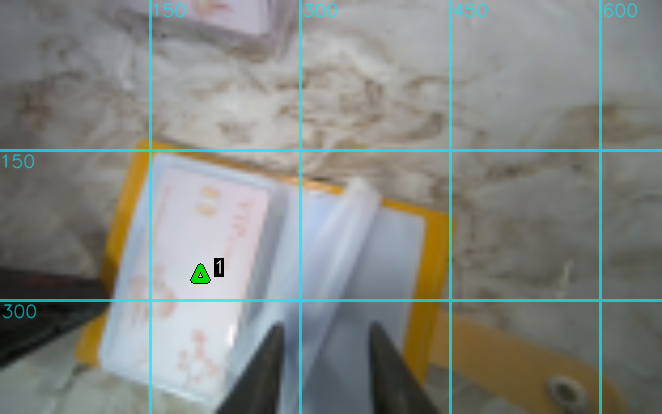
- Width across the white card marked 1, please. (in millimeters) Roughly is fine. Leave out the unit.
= 54
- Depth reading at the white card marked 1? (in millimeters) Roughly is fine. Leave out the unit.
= 104
